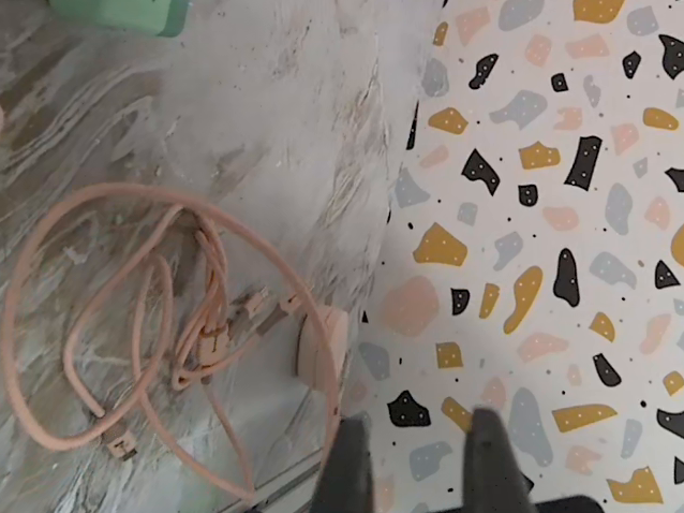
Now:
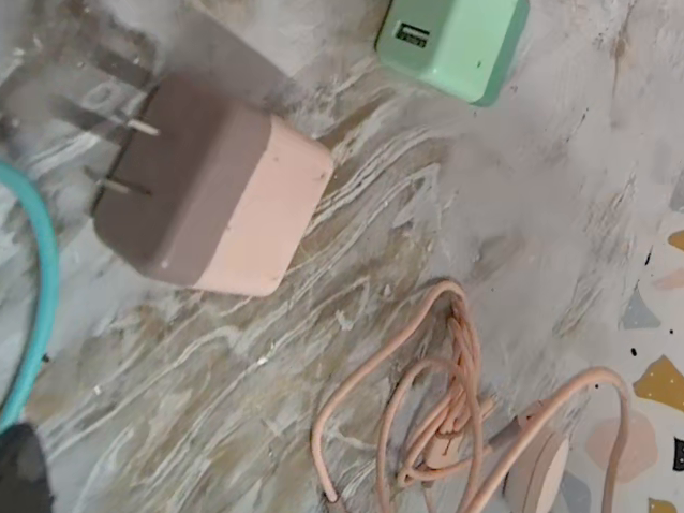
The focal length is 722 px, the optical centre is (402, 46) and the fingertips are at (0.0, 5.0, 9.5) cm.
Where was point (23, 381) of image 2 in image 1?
out of view
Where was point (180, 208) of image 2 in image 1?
out of view
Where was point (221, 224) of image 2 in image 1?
out of view
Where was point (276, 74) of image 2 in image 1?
out of view
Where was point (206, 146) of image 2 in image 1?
out of view
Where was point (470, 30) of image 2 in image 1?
out of view
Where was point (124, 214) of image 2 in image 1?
out of view
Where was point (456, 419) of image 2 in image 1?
[217, 318]
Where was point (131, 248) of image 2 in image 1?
out of view
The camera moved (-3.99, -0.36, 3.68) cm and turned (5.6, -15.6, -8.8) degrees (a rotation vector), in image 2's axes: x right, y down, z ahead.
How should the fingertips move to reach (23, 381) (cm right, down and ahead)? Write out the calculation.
Same point in image 1: out of view, so can't triangulate
Depth ≈ 15.9 cm
Right of the camera ≈ -8.3 cm
Down from the camera ≈ 6.9 cm
Offset = (right, down, depth) − fingertips = (-8.3, 6.9, 15.9) − (0.0, 5.0, 9.5) = (-8.3, 1.9, 6.4) cm
Would the fingertips close on that exact spot? no
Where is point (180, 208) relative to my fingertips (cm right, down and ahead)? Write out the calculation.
Same point in image 1: out of view, so can't triangulate
Depth ≈ 15.3 cm
Right of the camera ≈ -4.7 cm
Down from the camera ≈ 3.2 cm
Offset = (right, down, depth) − fingertips = (-4.7, 3.2, 15.3) − (0.0, 5.0, 9.5) = (-4.7, -1.8, 5.8) cm
Would the fingertips close on that exact spot? no
